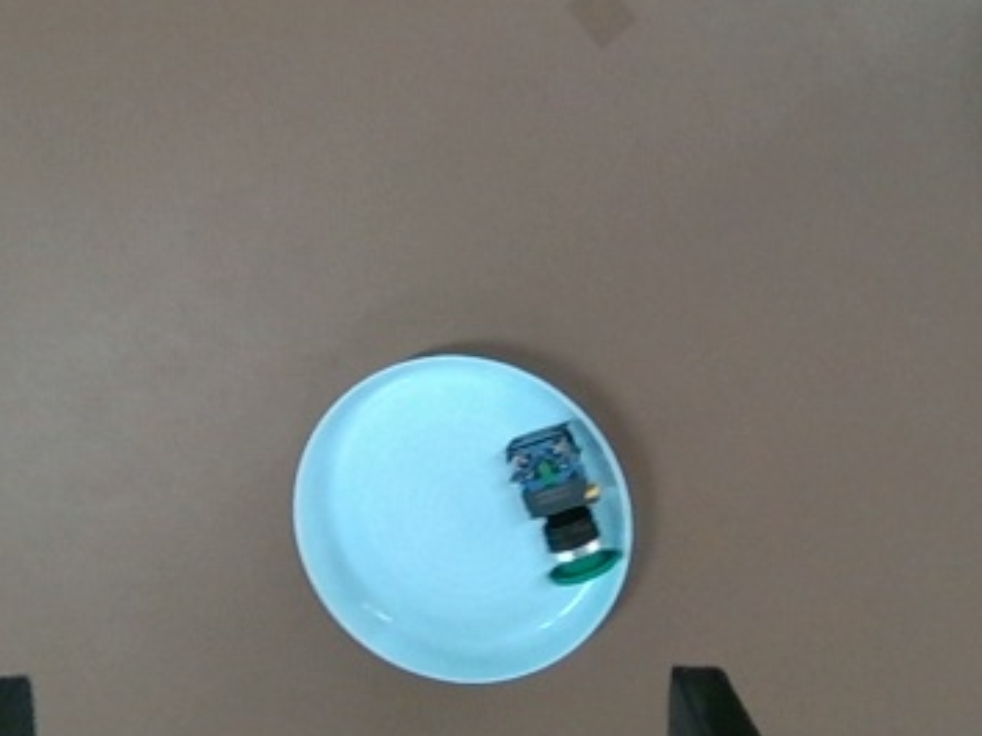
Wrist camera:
Prompt: Could you tell me the width of the light blue plate (cm)? Answer in JSON.
Response: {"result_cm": 18.3}

